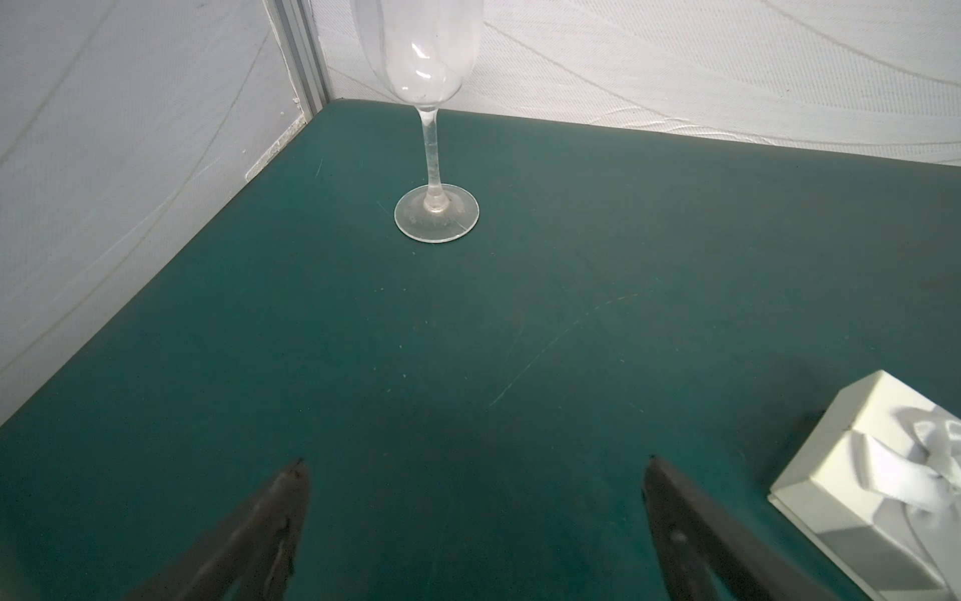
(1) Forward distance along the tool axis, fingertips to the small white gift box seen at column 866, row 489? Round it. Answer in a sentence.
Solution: To be level with the small white gift box seen at column 866, row 489, the gripper must still advance 2 centimetres.
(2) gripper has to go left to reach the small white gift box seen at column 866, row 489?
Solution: no
